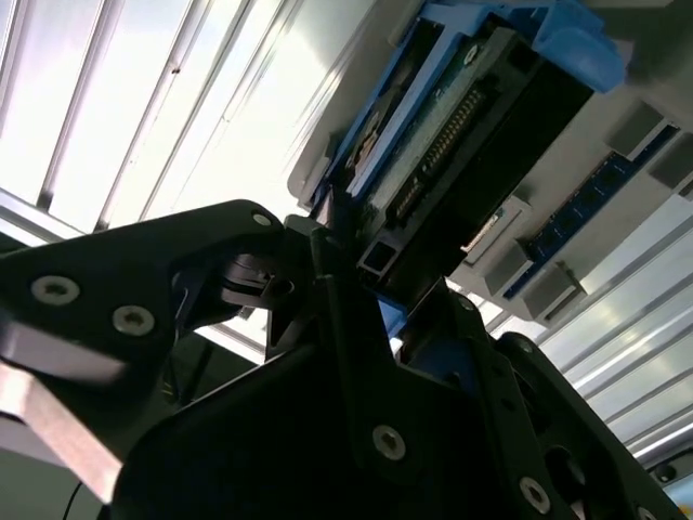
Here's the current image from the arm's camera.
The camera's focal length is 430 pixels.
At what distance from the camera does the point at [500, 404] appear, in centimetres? 8.7 cm.
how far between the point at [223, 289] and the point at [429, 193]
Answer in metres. 0.058 m.
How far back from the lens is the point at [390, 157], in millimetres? 140 mm.
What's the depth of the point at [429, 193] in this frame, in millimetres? 113 mm.
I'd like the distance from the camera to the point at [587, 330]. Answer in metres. 0.329 m.
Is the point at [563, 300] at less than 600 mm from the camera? Yep.
